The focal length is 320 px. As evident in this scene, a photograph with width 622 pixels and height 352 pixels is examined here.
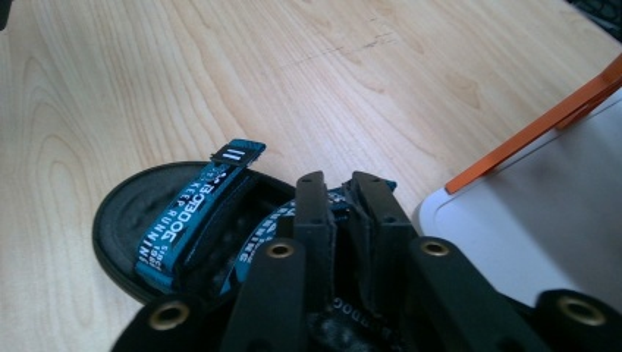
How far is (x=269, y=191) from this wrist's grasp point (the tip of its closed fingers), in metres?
0.05

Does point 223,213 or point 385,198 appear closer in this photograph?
point 385,198

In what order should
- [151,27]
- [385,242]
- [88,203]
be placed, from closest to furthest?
[385,242] → [88,203] → [151,27]

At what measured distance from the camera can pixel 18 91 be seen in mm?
219

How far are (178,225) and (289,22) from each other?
0.22 meters

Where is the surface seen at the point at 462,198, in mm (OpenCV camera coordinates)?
(96, 15, 201)

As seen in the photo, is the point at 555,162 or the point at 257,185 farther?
the point at 555,162

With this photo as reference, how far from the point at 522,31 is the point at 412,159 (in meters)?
0.19

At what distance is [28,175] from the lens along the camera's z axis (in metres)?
0.19

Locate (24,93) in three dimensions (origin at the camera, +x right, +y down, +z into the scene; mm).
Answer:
(-198, -57, 219)

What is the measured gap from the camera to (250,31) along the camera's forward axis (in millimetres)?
266

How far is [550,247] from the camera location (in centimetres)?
19.2

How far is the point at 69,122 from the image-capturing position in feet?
0.70

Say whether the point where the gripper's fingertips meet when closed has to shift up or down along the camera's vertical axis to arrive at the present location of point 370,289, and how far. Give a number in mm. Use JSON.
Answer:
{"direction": "down", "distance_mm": 23}

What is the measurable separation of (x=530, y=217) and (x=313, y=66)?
185 millimetres

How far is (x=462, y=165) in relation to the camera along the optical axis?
22.4 centimetres

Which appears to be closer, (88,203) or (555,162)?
(88,203)

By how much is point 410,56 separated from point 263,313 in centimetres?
26.6

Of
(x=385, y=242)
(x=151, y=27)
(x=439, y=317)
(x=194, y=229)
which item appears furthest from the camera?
(x=151, y=27)

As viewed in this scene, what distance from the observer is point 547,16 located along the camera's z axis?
0.31m

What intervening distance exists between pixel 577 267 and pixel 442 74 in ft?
0.54

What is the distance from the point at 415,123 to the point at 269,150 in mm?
110

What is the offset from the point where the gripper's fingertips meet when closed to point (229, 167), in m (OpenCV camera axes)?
(-0.044, -0.010, 0.028)

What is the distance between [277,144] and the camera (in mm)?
218

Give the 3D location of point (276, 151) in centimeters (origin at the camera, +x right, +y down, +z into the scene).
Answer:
(-2.3, -1.6, 21.6)

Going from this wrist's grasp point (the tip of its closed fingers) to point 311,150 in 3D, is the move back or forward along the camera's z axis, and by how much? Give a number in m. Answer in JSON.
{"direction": "forward", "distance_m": 0.106}

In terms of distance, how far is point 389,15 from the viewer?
0.957 feet
